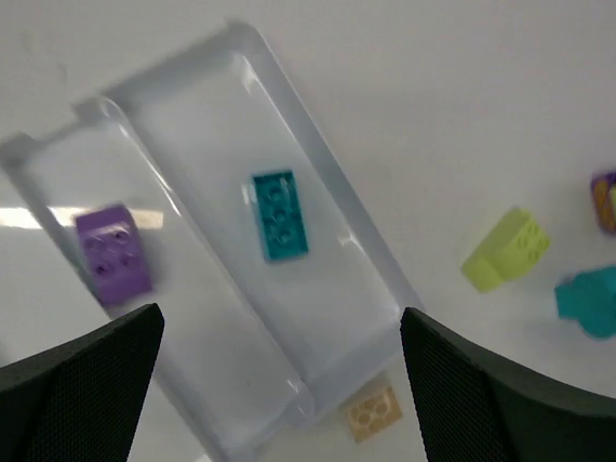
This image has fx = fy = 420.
Q1. Trading the positions of the beige lego at (375,411) and the teal lego at (280,215), which of them, the teal lego at (280,215) or the beige lego at (375,411), moves to the right?
A1. the teal lego

Q2. If a laser dot intended for the beige lego at (375,411) fell on the teal lego at (280,215), would the dot be off to the left or right of where it should be?
A2. left

Q3. If the image is revealed gradually from the bottom up, which of the lime lego at (506,249) or the beige lego at (375,411) appears last?
A3. the lime lego

Q4. If a robot asked for the item further left, in the camera's view, chose wrongly, which did it take, the lime lego at (506,249) or the purple lego at (115,252)?
A4. the lime lego

